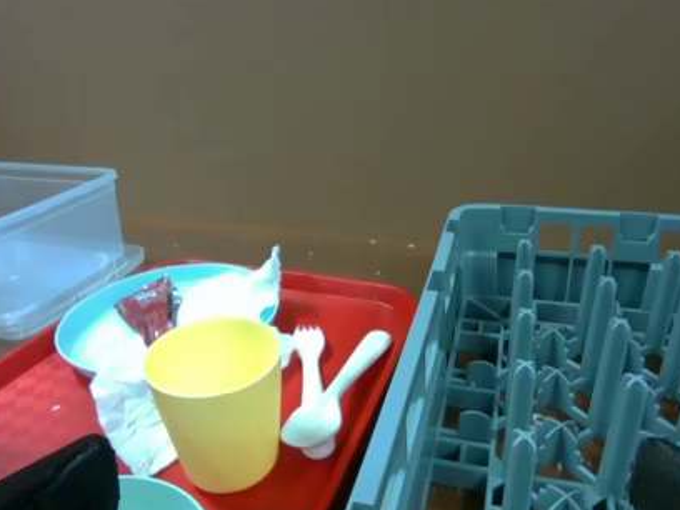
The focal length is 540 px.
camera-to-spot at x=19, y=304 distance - 0.503 m
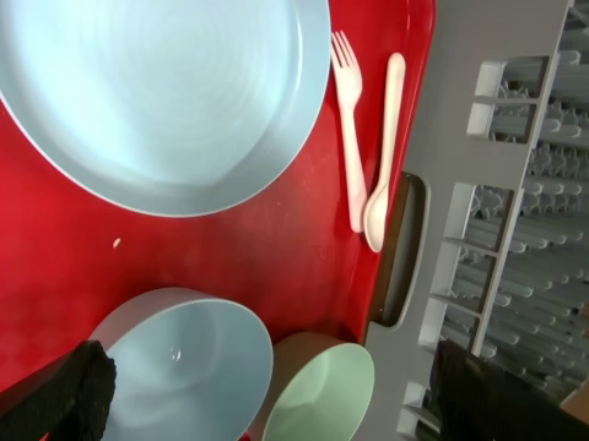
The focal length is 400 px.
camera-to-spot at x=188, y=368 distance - 0.267 m
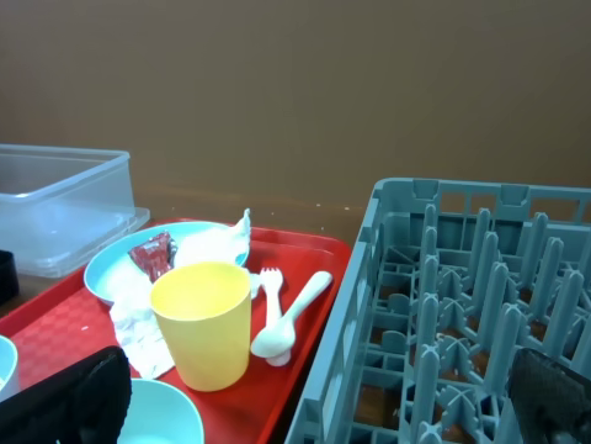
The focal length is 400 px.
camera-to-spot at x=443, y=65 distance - 0.519 m
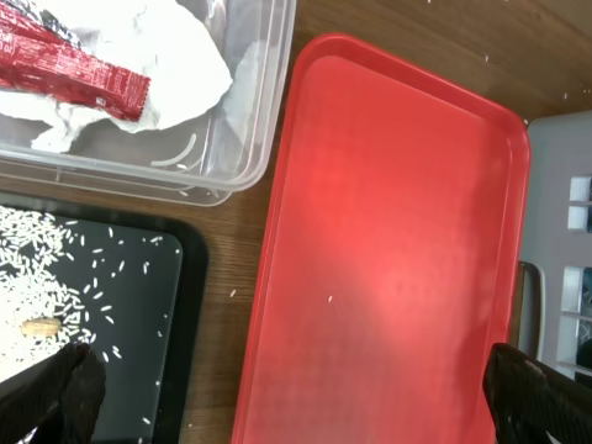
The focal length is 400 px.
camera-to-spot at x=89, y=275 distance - 0.264 m
